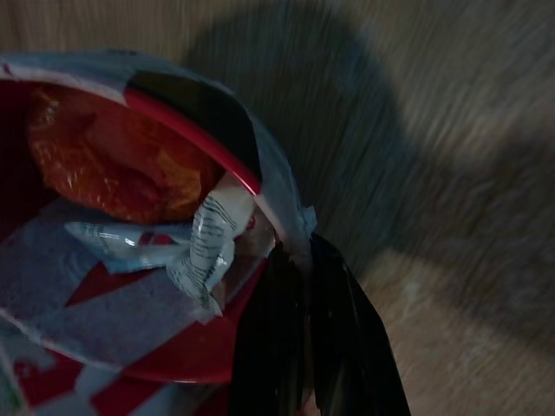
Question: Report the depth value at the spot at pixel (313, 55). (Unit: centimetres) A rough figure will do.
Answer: 12 centimetres

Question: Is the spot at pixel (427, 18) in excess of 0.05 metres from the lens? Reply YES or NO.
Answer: YES

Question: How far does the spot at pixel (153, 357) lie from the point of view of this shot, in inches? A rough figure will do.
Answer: 5 inches

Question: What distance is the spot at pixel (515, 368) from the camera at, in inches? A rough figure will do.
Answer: 5 inches

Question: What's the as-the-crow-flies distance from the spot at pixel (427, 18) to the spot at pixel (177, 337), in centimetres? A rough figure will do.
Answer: 14 centimetres

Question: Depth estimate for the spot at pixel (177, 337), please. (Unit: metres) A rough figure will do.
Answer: 0.14 metres

